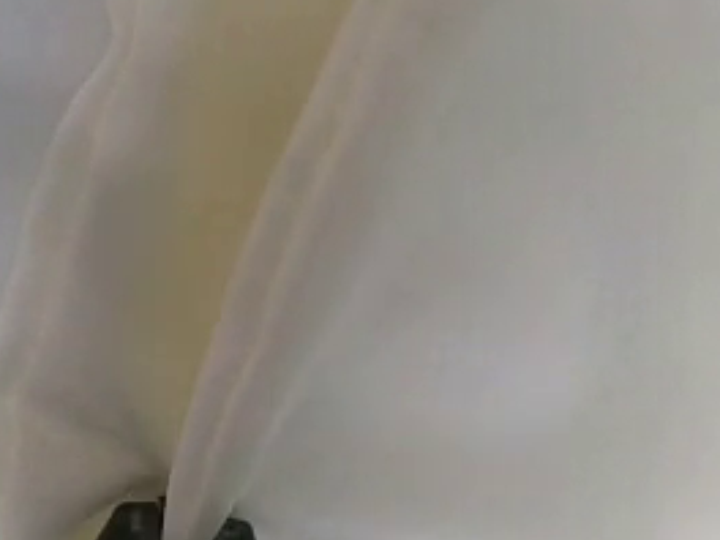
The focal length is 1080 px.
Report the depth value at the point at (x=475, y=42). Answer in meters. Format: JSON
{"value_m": 0.157}

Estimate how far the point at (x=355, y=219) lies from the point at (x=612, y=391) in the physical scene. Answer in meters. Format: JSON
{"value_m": 0.058}

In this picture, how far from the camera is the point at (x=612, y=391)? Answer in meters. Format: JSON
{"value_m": 0.188}

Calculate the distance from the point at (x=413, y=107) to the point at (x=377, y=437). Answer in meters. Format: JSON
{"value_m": 0.054}

